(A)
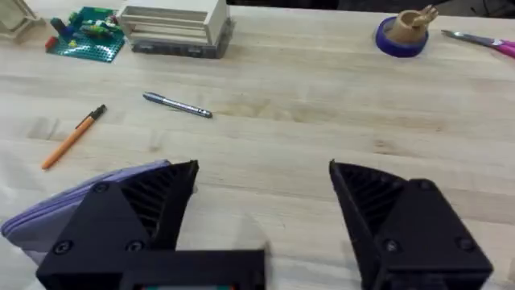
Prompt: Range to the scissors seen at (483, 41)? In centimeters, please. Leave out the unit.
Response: 57.5

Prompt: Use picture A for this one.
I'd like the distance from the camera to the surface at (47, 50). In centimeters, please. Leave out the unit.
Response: 65.1

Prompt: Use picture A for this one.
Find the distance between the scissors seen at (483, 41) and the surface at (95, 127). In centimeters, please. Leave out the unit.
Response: 75.6

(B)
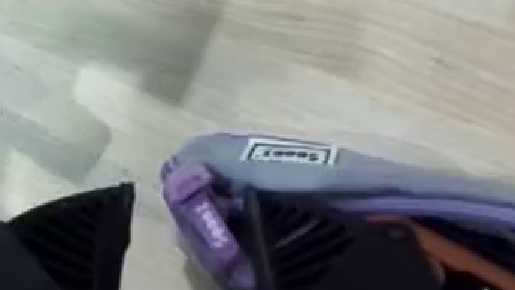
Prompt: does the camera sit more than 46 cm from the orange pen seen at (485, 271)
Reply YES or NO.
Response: NO

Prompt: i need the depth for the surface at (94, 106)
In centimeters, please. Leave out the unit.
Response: 32.5

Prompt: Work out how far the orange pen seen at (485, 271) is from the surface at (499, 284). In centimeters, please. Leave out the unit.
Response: 0.7

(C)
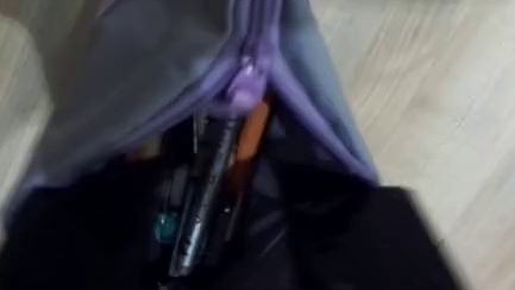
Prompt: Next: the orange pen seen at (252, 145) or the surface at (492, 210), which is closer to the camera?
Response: orange pen seen at (252, 145)

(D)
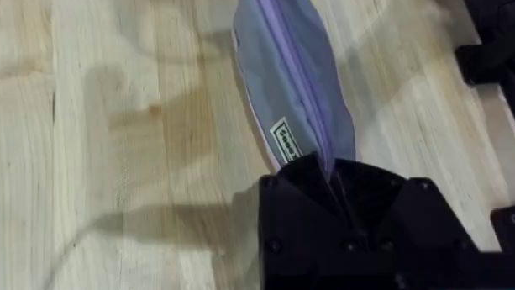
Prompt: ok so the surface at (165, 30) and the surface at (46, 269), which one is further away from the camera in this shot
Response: surface at (165, 30)

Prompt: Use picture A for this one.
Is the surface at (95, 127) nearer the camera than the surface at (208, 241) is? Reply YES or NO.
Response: NO

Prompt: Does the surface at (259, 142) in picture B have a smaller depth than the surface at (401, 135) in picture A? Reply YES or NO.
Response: YES

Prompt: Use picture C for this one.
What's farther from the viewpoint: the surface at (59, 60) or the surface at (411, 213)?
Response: surface at (59, 60)

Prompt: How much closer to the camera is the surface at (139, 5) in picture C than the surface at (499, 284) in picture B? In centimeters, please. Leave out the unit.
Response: 3.4

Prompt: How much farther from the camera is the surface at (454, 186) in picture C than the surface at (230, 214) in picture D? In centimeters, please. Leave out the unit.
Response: 4.8

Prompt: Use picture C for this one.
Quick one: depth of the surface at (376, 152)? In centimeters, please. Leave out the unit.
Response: 28.0

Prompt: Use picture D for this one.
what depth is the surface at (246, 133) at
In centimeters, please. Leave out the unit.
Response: 28.5

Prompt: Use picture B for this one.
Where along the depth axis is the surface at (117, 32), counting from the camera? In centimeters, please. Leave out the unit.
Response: 32.6

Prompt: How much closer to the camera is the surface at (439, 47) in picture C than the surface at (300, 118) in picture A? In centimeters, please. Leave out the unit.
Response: 25.5

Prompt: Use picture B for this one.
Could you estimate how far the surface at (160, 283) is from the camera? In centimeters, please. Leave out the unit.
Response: 30.4

